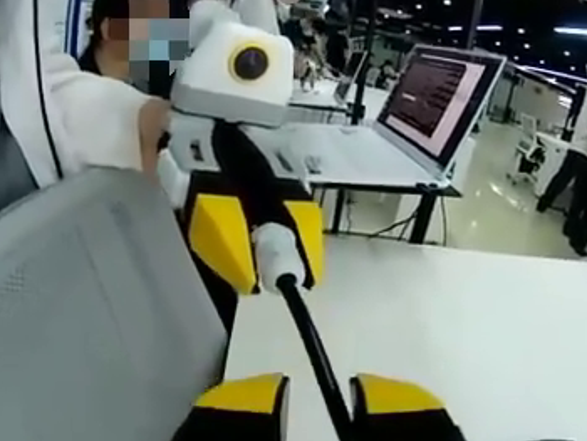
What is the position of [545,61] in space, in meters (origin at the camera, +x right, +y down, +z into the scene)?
(3.770, -2.454, 3.942)

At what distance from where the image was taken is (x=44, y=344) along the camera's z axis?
185 mm

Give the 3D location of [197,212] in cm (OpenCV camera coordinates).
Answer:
(-4.6, -0.4, 16.3)

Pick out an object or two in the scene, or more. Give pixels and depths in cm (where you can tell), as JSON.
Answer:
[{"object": "gland", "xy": [279, 250], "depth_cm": 15.1}, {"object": "cable", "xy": [307, 327]}]

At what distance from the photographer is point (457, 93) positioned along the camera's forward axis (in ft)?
1.880

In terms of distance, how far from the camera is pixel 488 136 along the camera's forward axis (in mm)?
4496

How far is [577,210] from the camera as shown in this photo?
253.8 centimetres

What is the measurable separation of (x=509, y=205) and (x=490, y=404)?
3410mm

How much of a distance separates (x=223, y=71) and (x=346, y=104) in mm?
1349

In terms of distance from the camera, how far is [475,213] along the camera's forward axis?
110.00 inches

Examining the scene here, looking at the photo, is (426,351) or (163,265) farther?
(426,351)

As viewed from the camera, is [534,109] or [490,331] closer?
[490,331]

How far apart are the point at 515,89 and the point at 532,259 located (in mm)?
5105

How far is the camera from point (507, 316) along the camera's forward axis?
0.494 metres

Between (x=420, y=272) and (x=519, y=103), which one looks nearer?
(x=420, y=272)

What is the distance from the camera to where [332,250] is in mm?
619

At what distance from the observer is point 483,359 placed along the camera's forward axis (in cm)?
40.7

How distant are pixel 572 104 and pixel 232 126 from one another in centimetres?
559.4
